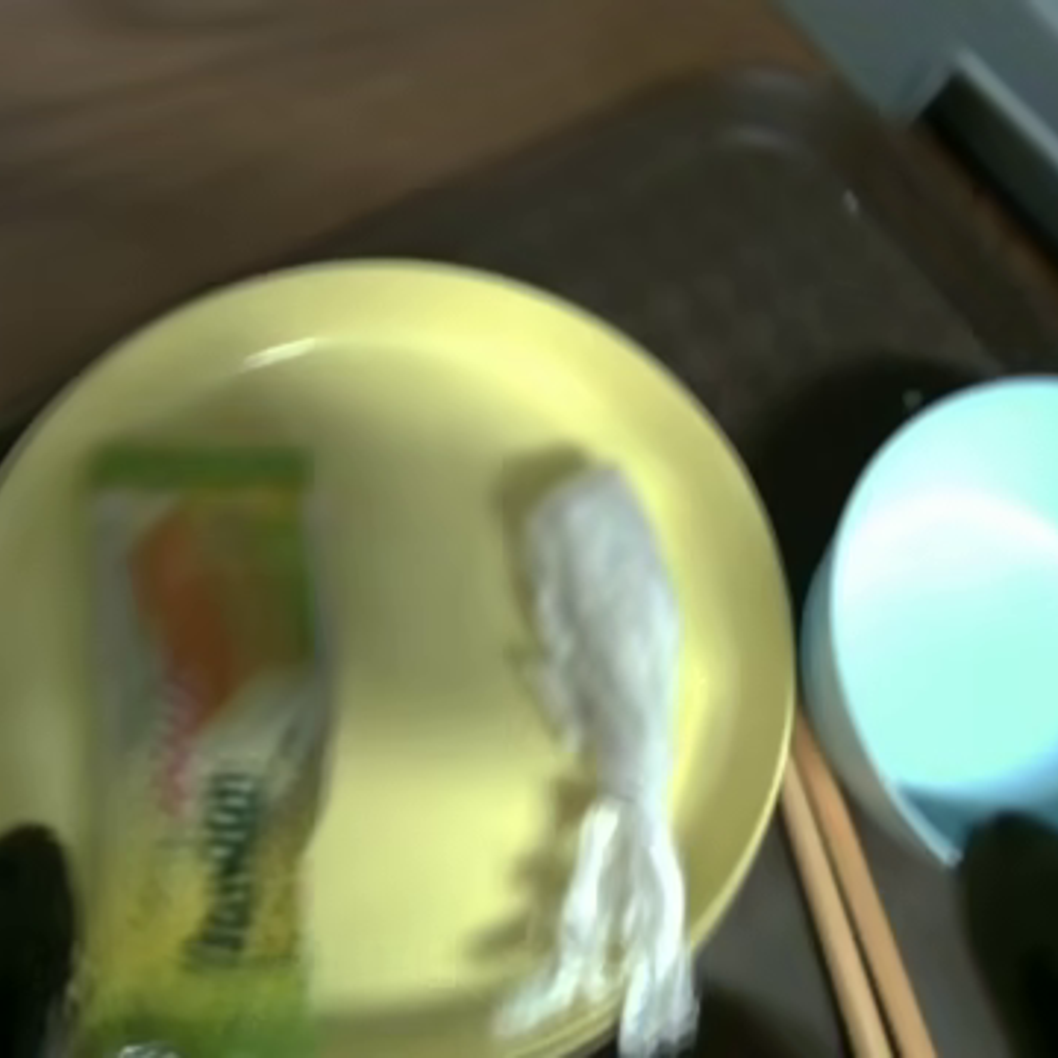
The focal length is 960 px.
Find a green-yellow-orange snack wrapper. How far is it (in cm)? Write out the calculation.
Pixel: (213, 674)
Edge pixels: (103, 750), (323, 756)
Size in the image = √((323 - 103)² + (756 - 750)²) = 220 px
Real size ≈ 4.6 cm
Distance from the camera = focal length · real size / size in the image = 960 · 4.6 / 220 = 20.1 cm
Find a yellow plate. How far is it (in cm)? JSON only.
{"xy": [427, 368], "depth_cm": 24.2}
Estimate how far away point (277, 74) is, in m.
0.276
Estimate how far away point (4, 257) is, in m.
0.250
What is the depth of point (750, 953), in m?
0.218
